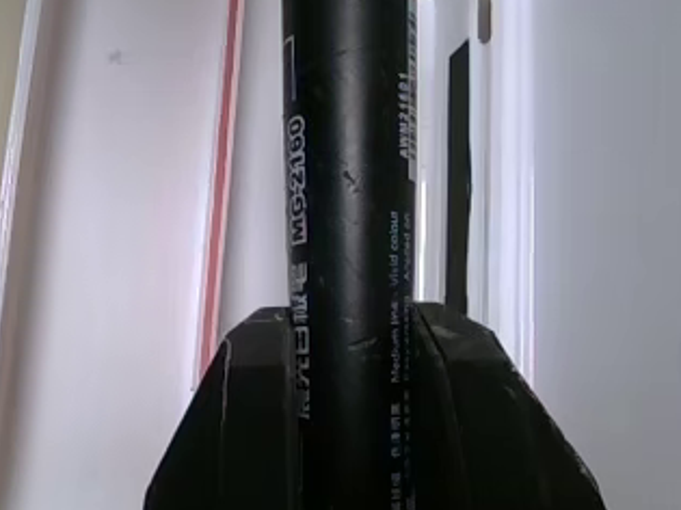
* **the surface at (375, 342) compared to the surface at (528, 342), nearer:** The surface at (375, 342).
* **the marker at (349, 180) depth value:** 106 mm.
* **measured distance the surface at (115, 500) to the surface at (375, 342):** 64 mm.
